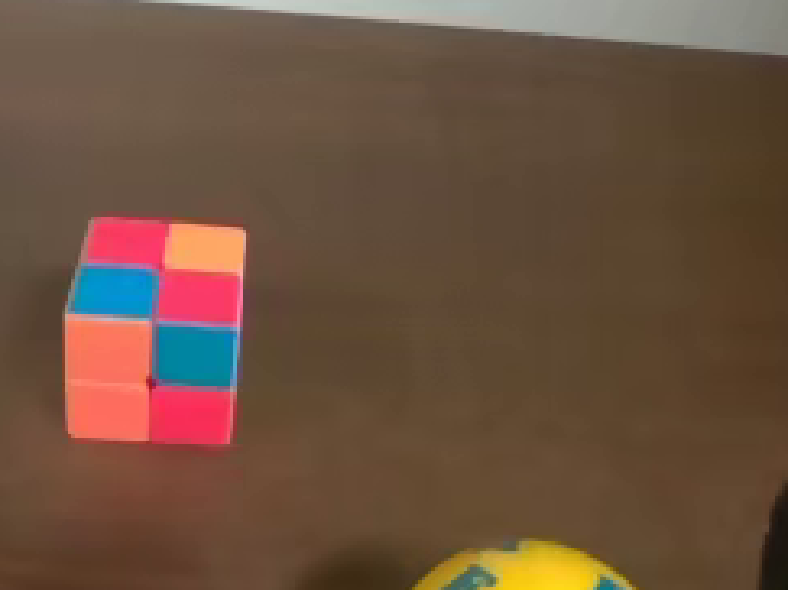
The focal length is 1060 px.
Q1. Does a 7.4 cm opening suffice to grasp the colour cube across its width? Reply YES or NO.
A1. YES

